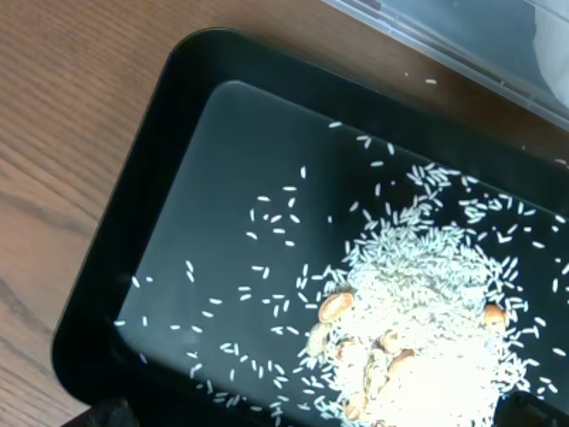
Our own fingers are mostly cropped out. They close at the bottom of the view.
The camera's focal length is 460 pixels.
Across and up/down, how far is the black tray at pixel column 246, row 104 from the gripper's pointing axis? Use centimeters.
Left 3.5 centimeters, up 3.6 centimeters
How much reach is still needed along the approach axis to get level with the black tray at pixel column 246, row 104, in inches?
7.4 inches
